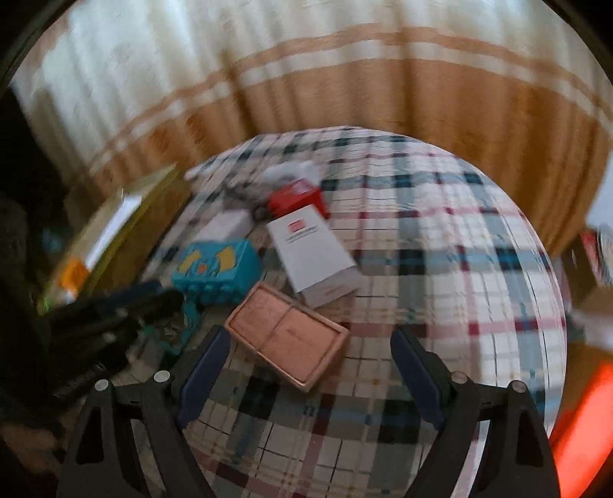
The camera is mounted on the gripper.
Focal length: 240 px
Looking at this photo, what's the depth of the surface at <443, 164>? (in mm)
220 millimeters, roughly.
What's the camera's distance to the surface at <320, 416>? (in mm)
Estimated at 107 millimeters.
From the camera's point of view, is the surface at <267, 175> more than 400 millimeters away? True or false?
False
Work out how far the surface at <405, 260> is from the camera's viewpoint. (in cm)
It's roughly 16.1 centimeters from the lens.
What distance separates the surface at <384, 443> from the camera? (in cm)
The surface at <384, 443> sits about 8.8 centimeters away.
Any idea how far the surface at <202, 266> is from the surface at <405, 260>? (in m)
It's about 0.150 meters.
